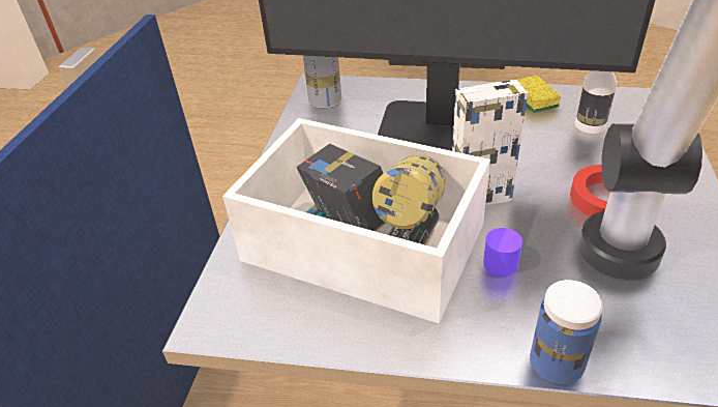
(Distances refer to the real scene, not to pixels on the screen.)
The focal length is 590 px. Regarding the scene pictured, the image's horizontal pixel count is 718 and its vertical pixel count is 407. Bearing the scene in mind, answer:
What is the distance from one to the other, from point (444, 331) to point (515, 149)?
11.52 inches

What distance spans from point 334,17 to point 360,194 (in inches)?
14.38

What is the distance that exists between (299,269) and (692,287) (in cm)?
52.3

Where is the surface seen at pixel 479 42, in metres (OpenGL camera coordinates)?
(0.194, 0.258, -0.947)

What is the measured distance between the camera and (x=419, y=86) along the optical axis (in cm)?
120.3

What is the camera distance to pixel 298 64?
288.2 centimetres

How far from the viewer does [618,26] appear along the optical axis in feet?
2.898

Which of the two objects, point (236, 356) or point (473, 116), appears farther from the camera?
point (473, 116)

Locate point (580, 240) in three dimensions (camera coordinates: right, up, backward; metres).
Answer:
(0.310, -0.052, -0.813)

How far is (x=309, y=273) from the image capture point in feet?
2.614

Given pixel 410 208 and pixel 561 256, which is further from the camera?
pixel 561 256

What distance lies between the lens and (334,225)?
2.354ft

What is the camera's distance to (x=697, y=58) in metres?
0.544

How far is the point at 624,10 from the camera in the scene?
2.845 feet

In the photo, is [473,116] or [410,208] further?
[473,116]

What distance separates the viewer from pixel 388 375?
695 millimetres

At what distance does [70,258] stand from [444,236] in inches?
27.07

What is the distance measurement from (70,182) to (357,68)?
1.958 m

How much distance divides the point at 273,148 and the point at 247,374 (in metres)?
0.899

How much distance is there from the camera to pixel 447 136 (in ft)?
3.425

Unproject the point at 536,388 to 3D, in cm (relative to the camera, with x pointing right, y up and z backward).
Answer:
(20.3, -21.2, -66.5)
